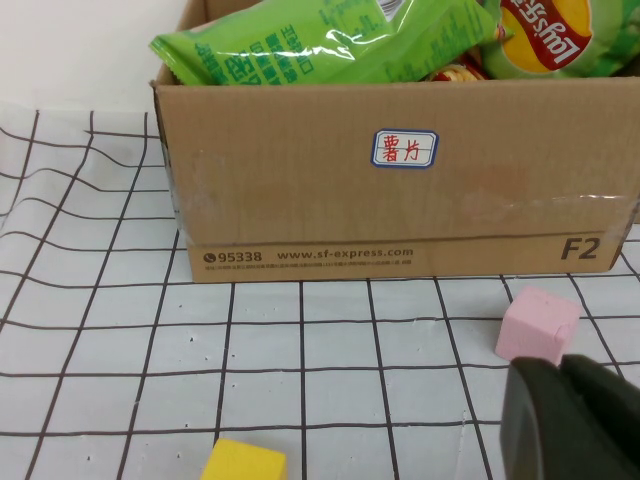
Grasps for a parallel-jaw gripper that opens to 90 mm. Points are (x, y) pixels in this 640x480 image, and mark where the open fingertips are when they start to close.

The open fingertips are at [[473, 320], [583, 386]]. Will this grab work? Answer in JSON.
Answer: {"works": true}

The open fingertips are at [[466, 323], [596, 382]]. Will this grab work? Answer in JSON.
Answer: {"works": true}

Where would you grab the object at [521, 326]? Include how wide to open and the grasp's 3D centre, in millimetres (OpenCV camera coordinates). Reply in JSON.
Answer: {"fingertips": [[496, 320], [577, 359]], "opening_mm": 53, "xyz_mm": [137, 57, 381]}

